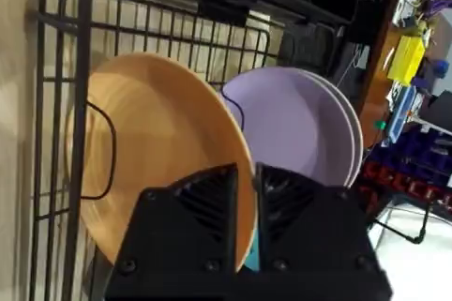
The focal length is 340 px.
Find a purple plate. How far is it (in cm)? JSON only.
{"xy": [297, 131], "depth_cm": 38.3}
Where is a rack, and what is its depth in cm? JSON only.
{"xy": [101, 22], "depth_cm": 26.9}
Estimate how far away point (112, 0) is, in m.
0.271
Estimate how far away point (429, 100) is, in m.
2.680
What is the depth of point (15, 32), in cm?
22.6
